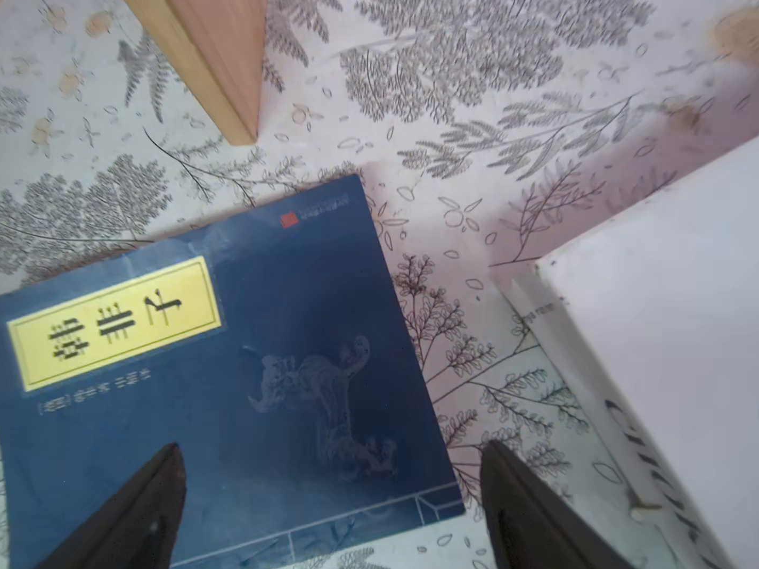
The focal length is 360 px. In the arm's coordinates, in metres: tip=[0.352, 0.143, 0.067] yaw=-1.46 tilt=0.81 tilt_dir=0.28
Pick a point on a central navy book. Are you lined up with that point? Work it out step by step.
Central navy book: pixel (226, 342)
Spot straight below the gripper: (350, 441)
Error right in the image ≈ -0.052 m
Error up in the image ≈ 0.036 m
Image right, in the arm's axes = (cos(yaw), sin(yaw)) = (cos(-1.46), sin(-1.46)) = (0.111, -0.994)
Image up, in the arm's axes = (-sin(yaw), cos(yaw)) = (0.994, 0.111)
Move = error right × image right + error up × image up = -0.052 × (0.111, -0.994) + 0.036 × (0.994, 0.111) = (0.030, 0.056) m
New position = tip + move = (0.352, 0.143) + (0.030, 0.056) = (0.382, 0.199) m
Length of the move = √(0.030² + 0.056²) = 0.064 m
Lined up (within 0.02 m)? 0.064 ≥ 0.02, so no
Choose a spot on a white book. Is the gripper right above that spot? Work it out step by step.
White book: pixel (684, 313)
Spot straight below the gripper: (350, 441)
Error right in the image ≈ 0.103 m
Error up in the image ≈ 0.037 m
Image right, in the arm's axes = (cos(yaw), sin(yaw)) = (cos(-1.46), sin(-1.46)) = (0.111, -0.994)
Image up, in the arm's axes = (-sin(yaw), cos(yaw)) = (0.994, 0.111)
Move = error right × image right + error up × image up = 0.103 × (0.111, -0.994) + 0.037 × (0.994, 0.111) = (0.048, -0.098) m
New position = tip + move = (0.352, 0.143) + (0.048, -0.098) = (0.400, 0.045) m
Length of the move = √(0.048² + (-0.098)²) = 0.109 m
Lined up (within 0.02 m)? 0.109 ≥ 0.02, so no
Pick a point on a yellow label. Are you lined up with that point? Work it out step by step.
Yellow label: pixel (155, 309)
Spot straight below the gripper: (350, 441)
Error right in the image ≈ -0.085 m
Error up in the image ≈ 0.050 m
Image right, in the arm's axes = (cos(yaw), sin(yaw)) = (cos(-1.46), sin(-1.46)) = (0.111, -0.994)
Image up, in the arm's axes = (-sin(yaw), cos(yaw)) = (0.994, 0.111)
Move = error right × image right + error up × image up = -0.085 × (0.111, -0.994) + 0.050 × (0.994, 0.111) = (0.040, 0.090) m
New position = tip + move = (0.352, 0.143) + (0.040, 0.090) = (0.392, 0.233) m
Length of the move = √(0.040² + 0.090²) = 0.098 m
Lined up (within 0.02 m)? 0.098 ≥ 0.02, so no
